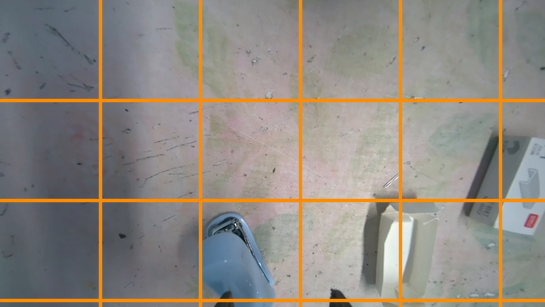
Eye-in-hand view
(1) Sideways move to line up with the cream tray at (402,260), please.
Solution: Right: 9.2 cm
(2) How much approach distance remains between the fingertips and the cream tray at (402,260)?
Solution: About 4.7 cm
